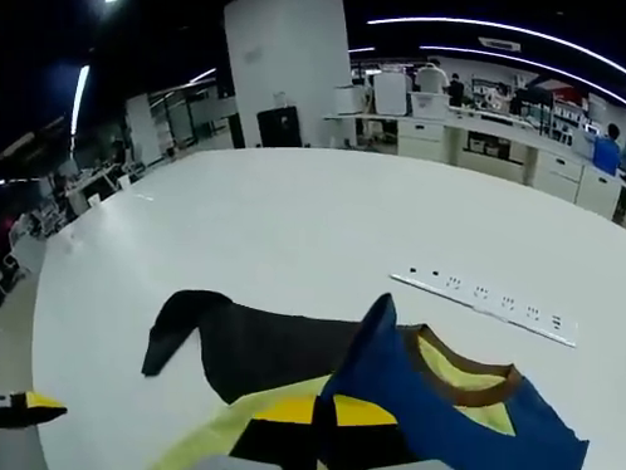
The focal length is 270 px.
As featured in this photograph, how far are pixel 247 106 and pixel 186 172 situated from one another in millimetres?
1935

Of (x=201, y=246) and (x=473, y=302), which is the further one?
(x=201, y=246)

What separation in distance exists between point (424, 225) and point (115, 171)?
5207 mm

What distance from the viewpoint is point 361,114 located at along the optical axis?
6.981ft

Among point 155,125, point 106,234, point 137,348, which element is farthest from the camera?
point 155,125

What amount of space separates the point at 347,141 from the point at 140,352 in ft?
9.010

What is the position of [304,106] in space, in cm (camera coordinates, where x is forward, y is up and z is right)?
(245.9, 131.2, -8.6)

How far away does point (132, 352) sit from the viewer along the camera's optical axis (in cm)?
28.0

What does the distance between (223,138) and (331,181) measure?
212.31 inches

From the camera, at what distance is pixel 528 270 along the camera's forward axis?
322 mm

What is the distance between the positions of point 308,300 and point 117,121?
615.9 centimetres

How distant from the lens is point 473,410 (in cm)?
16.9

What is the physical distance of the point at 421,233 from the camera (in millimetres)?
445

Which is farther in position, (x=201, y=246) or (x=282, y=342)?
(x=201, y=246)

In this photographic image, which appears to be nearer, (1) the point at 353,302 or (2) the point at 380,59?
(1) the point at 353,302

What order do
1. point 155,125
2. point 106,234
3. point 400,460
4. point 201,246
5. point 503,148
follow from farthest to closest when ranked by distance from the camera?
1. point 155,125
2. point 503,148
3. point 106,234
4. point 201,246
5. point 400,460

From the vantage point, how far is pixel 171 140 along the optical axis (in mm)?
5115

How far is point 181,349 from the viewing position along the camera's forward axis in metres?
0.282

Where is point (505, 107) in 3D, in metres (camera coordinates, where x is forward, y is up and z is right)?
(3.827, 2.746, 3.774)

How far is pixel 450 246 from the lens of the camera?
1.309ft

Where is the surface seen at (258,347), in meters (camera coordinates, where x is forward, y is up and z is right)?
(0.262, -0.120, -0.060)

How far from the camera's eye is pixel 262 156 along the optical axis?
1.118 meters

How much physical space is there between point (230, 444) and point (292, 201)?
1.704ft
